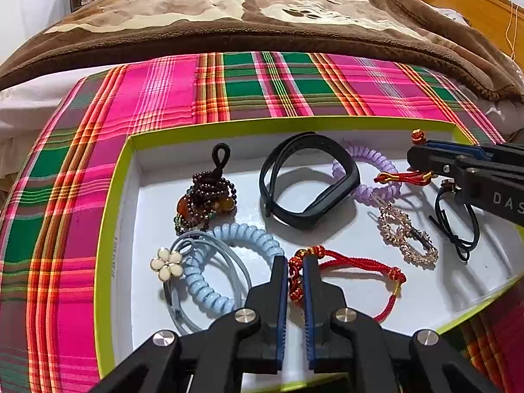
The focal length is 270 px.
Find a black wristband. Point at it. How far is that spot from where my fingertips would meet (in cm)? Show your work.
Where the fingertips would meet: at (292, 264), depth ≈ 13.1 cm
Black wristband: at (337, 192), depth ≈ 15.3 cm
Ahead = object depth − fingertip depth = 15.3 − 13.1 = 2.2 cm
Right of the fingertips ≈ 2.5 cm
Down from the fingertips ≈ -3.6 cm
Total distance = √(ahead² + right² + down²) = √(2.2² + 2.5² + (-3.6)²) = 4.9 cm
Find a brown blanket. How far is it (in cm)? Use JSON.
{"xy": [368, 15], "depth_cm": 90.4}
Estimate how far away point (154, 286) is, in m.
0.12
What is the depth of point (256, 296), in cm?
9.2
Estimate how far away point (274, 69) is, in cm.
28.6
